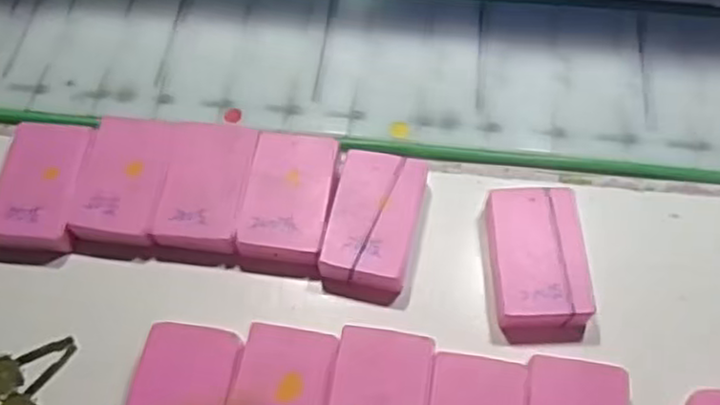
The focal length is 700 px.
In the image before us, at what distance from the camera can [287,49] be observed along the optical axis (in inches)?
16.78

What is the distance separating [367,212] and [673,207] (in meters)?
0.169

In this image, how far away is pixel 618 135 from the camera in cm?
39.5

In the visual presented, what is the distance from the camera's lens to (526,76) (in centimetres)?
41.5

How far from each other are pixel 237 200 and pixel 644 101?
23.9cm

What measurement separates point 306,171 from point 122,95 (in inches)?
5.02

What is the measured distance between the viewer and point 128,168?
1.226 feet

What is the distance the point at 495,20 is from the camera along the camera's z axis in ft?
1.425

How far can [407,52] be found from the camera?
425 millimetres

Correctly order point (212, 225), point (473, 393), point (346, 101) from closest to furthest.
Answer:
1. point (473, 393)
2. point (212, 225)
3. point (346, 101)

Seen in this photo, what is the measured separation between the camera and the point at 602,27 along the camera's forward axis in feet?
1.414

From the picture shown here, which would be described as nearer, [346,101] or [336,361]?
[336,361]

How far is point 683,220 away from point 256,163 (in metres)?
0.233

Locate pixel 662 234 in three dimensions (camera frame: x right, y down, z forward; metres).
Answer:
(0.163, 0.017, 0.376)

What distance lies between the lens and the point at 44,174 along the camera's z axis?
1.224ft

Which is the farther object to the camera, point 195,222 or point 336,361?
point 195,222

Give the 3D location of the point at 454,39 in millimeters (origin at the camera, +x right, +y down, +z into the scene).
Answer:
(58, -100, 428)

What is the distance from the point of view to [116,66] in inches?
16.72

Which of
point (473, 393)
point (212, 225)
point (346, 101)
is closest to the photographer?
point (473, 393)

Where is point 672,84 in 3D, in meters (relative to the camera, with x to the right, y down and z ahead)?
(0.183, -0.069, 0.408)

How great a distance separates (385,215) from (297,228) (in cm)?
4.6

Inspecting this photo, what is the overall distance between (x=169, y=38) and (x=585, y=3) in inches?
10.34
